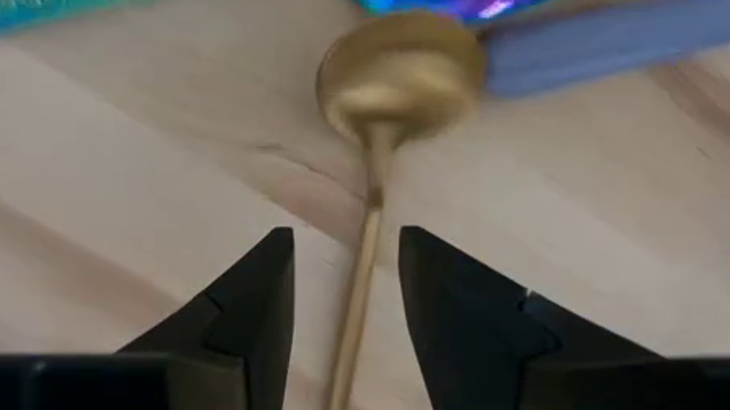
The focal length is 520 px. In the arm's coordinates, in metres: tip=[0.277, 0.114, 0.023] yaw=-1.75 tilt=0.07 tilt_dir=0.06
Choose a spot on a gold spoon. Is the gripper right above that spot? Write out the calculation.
Gold spoon: at (381, 139)
Going straight down, the gripper lands at: (345, 188)
Error right in the picture ≈ 0.008 m
Error up in the picture ≈ 0.016 m
Picture right, in the arm's axes = (cos(yaw), sin(yaw)) = (cos(-1.75), sin(-1.75)) = (-0.178, -0.984)
Picture up, in the arm's axes = (-sin(yaw), cos(yaw)) = (0.984, -0.178)
Move = error right × picture right + error up × picture up = 0.008 × (-0.178, -0.984) + 0.016 × (0.984, -0.178) = (0.014, -0.011) m
Target = tip + move = (0.277, 0.114) + (0.014, -0.011) = (0.291, 0.103) m
Distance to move = √(0.014² + (-0.011)²) = 0.018 m
Lined up (within 0.02 m)? 0.018 < 0.02, so yes
